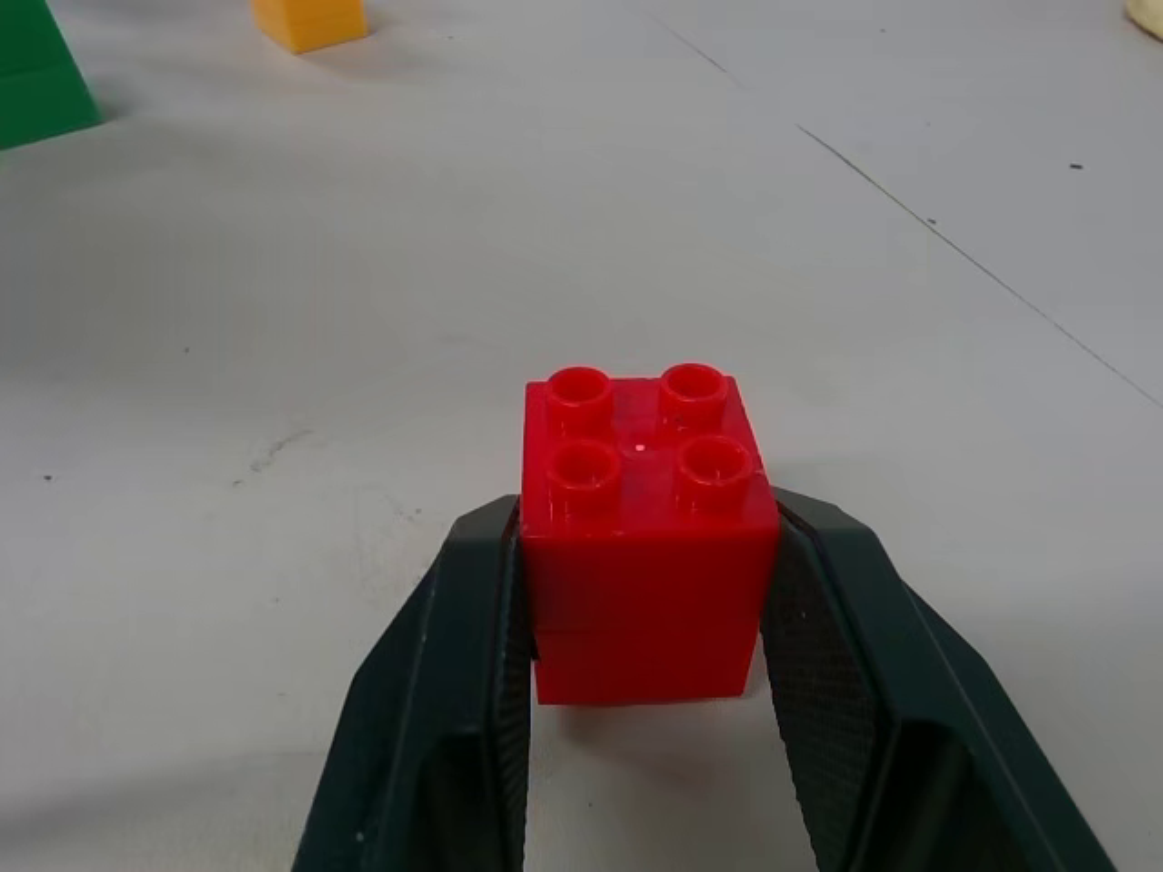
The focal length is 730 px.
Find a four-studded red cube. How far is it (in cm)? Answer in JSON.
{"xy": [647, 529], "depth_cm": 7.8}
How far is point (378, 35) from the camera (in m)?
0.295
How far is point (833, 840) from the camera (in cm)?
7.0
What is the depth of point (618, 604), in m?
0.084
